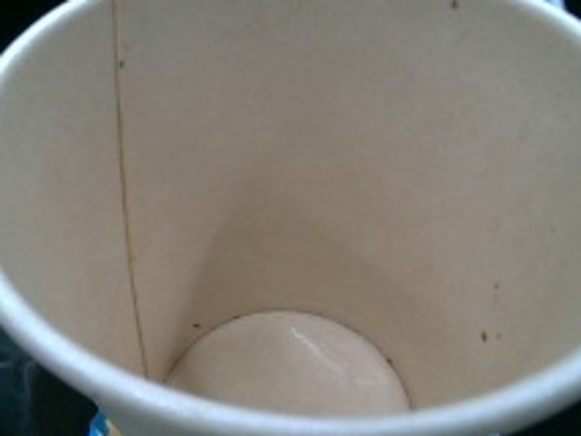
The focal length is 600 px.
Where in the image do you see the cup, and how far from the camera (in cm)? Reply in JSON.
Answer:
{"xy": [298, 257], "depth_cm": 14.9}

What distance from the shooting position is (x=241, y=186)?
0.418 ft

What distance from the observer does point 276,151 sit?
120 mm

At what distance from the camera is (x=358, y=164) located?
11.6 cm

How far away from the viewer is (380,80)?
99 millimetres

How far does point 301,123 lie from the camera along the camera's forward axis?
0.369ft

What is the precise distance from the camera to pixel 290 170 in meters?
0.125

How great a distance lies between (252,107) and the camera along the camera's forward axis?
0.108m

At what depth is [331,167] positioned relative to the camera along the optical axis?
12.1 cm
